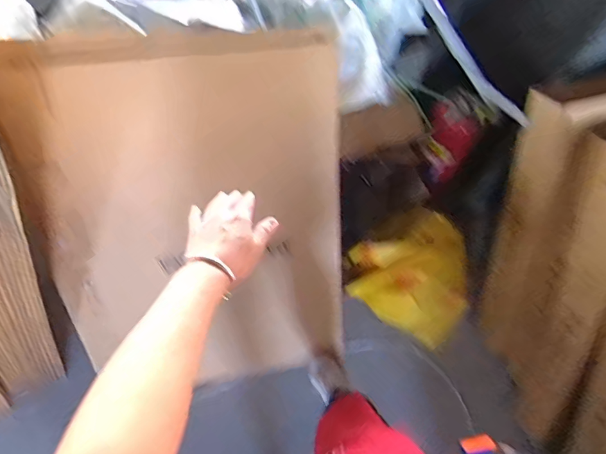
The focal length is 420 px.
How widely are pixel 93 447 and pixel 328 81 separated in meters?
0.839

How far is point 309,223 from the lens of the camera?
42.66 inches

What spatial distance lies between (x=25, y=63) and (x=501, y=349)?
145.3cm

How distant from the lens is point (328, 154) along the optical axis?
1.020 meters

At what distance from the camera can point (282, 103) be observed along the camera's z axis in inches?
35.74

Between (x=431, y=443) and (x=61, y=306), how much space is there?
122.8 centimetres

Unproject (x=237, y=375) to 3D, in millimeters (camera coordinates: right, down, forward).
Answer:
(-210, 474, 1338)

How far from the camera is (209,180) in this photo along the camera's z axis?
100.1 cm

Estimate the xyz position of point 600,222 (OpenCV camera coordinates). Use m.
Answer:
(0.660, -0.010, 0.925)

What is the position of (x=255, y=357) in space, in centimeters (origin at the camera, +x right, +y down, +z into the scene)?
(-14.9, 41.1, 132.1)

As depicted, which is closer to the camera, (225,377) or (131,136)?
(131,136)

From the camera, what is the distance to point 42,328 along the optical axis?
1.001m

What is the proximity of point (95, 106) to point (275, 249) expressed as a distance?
536 mm

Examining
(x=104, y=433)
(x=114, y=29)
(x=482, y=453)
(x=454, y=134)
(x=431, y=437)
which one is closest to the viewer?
(x=104, y=433)

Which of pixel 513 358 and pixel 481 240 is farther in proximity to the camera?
pixel 481 240

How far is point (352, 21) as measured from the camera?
119.1cm

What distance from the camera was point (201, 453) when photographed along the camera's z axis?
49.59 inches

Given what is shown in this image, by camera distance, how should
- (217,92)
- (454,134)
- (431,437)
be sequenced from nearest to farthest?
(217,92), (454,134), (431,437)

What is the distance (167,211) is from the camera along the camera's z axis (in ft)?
3.404

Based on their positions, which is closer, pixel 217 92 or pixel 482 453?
pixel 482 453

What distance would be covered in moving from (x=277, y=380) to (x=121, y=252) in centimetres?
65.6

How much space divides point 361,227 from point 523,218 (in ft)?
1.937

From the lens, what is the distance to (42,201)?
96.3 centimetres
